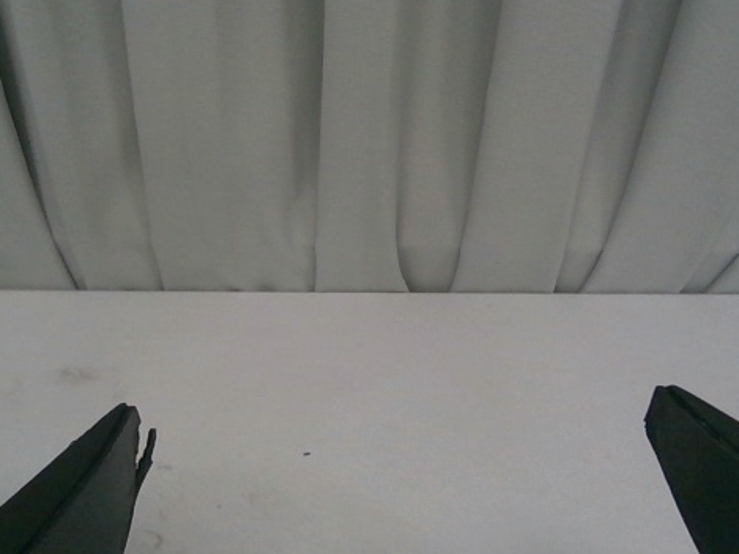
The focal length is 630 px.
Input: Not the pixel distance, the real one: how far is the point at [308, 117] from the point at [527, 542]? Reply in plain English.
Output: 342mm or so.
Input: Not the pixel distance, the real one: how far is the point at [276, 501] from the point at [557, 24]? Reply in plain English.
Output: 378mm or so.
Input: Not the pixel distance, the real one: how far is the point at [7, 263] from the point at [270, 463]? Reply in plain English.
Output: 343mm or so.
Input: From the camera's point of view, is the point at [7, 263] more than 1000mm away? True or false?
Output: false
